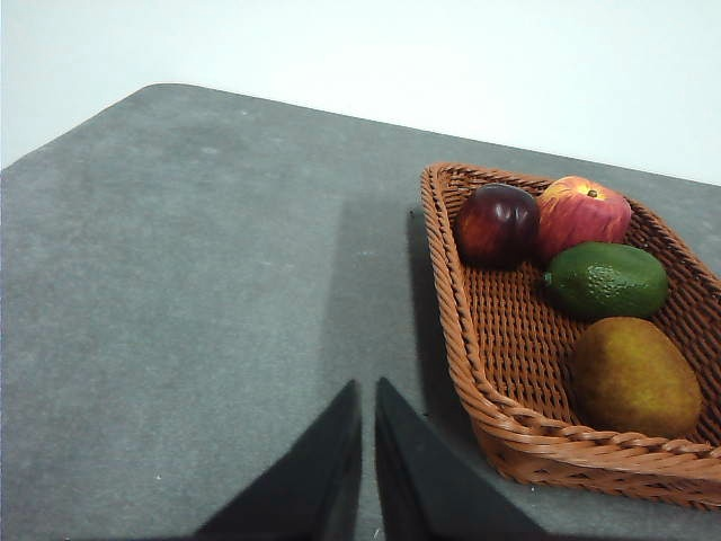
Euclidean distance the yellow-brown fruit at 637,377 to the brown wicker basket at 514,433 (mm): 92
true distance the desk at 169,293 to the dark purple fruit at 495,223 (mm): 224
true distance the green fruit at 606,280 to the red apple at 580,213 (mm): 61
